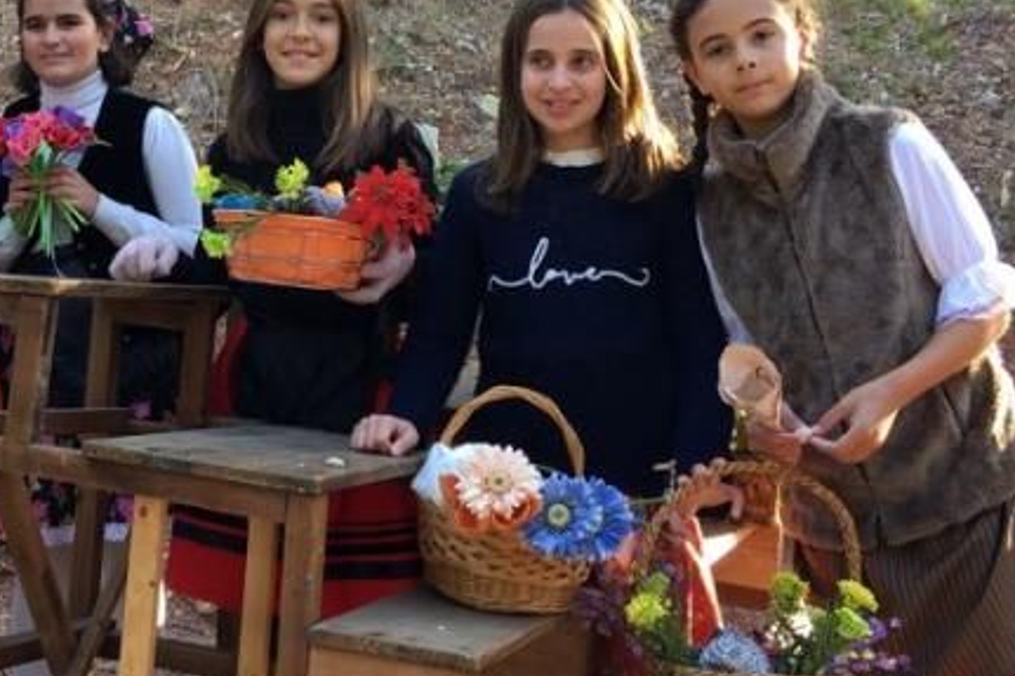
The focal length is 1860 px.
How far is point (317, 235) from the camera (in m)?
2.916
